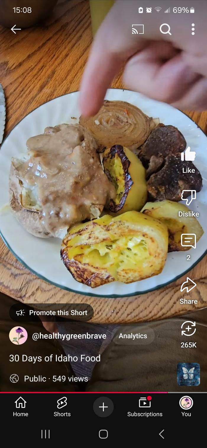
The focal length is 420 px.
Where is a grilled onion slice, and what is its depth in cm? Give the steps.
Position in the image: (118, 126)
Edges: (79, 122), (154, 127)
Apparent size = sqrt((154 - 79)^2 + (127 - 122)^2) = 75 px
Real size: about 8.9 cm
Distance = focal length * real size / apparent size = 420 * 8.9 / 75 = 49.8 cm
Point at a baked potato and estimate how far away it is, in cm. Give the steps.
Position in the image: (58, 182)
Edges: (35, 235), (82, 127)
Apparent size = sqrt((82 - 35)^2 + (235 - 127)^2) = 118 px
Real size: about 12.0 cm
Distance = focal length * real size / apparent size = 420 * 12.0 / 118 = 42.7 cm
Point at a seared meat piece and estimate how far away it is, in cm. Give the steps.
Position in the image: (174, 179)
Edges: (148, 192), (197, 169)
Apparent size = sqrt((197 - 148)^2 + (192 - 169)^2) = 54 px
Real size: about 5.5 cm
Distance = focal length * real size / apparent size = 420 * 5.5 / 54 = 42.8 cm
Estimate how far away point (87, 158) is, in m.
0.43
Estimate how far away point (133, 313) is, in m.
0.44
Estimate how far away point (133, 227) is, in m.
0.38
